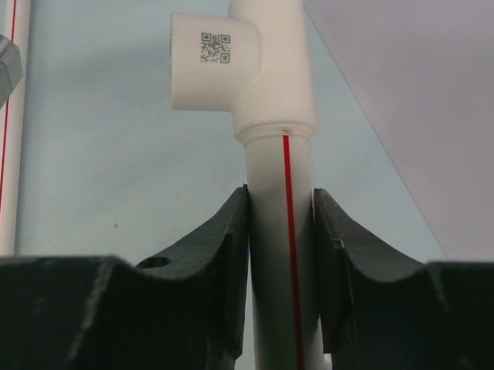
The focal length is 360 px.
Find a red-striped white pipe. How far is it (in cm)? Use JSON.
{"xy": [18, 6], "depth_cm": 47.7}
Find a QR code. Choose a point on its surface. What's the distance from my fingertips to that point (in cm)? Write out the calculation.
Where the fingertips would meet: pixel (282, 194), depth ≈ 14.9 cm
QR code: pixel (215, 45), depth ≈ 14.4 cm
Ahead = object depth - fingertip depth = 14.4 - 14.9 = -0.5 cm
Right of the fingertips ≈ -2.7 cm
Down from the fingertips ≈ -6.1 cm
Total distance = √(ahead² + right² + down²) = √((-0.5)² + (-2.7)² + (-6.1)²) = 6.7 cm
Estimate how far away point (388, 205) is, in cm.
65.2
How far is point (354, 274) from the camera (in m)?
0.06
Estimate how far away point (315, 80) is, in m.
0.66
